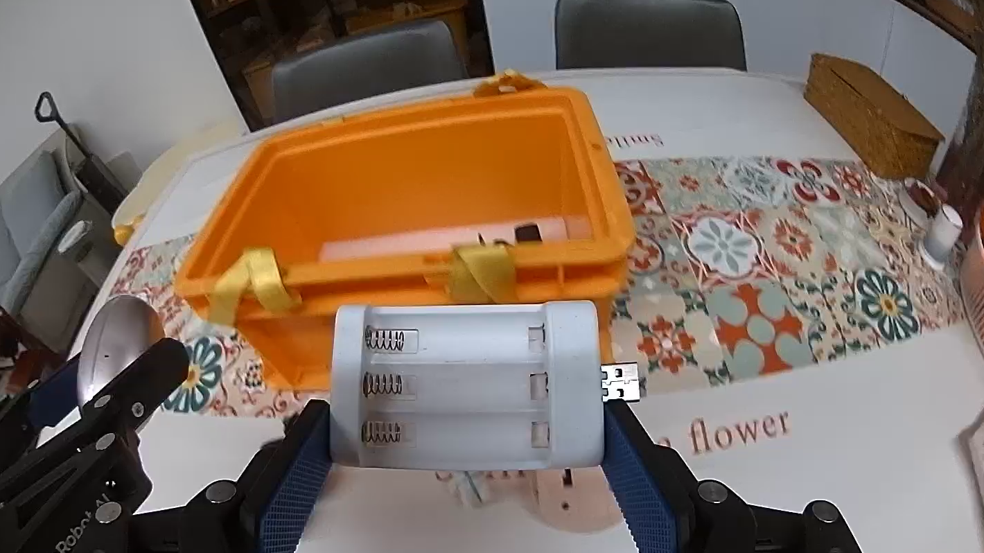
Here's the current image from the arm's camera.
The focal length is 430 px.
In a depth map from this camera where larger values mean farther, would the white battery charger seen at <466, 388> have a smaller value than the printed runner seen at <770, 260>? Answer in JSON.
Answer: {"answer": "yes"}
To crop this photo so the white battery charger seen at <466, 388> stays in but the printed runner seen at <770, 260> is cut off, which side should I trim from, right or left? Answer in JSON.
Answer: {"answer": "right"}
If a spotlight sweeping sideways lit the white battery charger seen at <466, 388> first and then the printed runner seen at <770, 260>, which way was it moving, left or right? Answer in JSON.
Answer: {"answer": "right"}
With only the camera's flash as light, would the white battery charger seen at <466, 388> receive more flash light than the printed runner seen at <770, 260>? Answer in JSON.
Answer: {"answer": "yes"}
